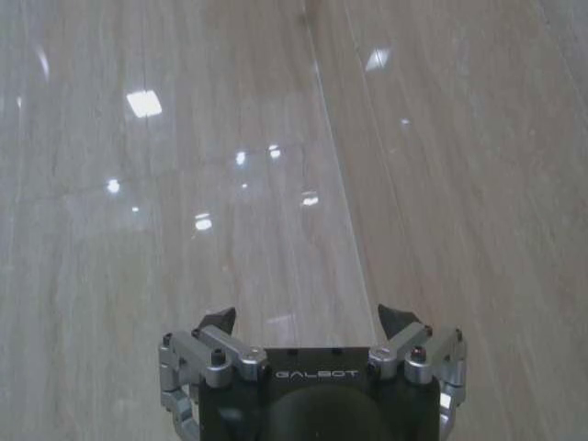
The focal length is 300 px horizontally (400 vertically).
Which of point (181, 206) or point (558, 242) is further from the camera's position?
point (181, 206)

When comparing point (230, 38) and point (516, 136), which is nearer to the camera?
point (516, 136)

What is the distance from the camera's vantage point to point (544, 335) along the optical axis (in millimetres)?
271

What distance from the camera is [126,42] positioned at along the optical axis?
0.754 meters

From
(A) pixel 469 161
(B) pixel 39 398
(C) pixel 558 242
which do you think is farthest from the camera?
(B) pixel 39 398

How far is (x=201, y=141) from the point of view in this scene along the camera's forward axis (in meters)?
0.717

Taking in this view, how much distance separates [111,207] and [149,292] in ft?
0.575

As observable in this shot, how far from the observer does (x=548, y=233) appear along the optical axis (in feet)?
0.837

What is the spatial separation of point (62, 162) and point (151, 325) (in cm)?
36.0

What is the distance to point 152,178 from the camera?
2.230 feet

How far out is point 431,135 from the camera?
0.398m

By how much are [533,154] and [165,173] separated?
66.6 cm

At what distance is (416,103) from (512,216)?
184 mm

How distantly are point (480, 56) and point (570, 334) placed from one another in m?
0.211

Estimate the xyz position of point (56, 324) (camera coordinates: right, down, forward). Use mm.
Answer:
(-474, 148, 587)

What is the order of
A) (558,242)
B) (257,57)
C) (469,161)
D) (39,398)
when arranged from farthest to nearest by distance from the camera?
(257,57) > (39,398) > (469,161) > (558,242)

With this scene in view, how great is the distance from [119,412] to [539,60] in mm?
710

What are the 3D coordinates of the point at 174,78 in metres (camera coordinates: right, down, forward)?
(-0.305, -0.276, 0.745)

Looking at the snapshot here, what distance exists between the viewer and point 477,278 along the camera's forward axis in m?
0.347

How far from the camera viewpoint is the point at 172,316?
1.972ft

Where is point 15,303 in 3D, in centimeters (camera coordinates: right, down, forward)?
(-55.7, 11.7, 58.9)

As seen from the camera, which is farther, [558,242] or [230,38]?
[230,38]

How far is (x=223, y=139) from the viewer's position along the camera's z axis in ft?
2.384
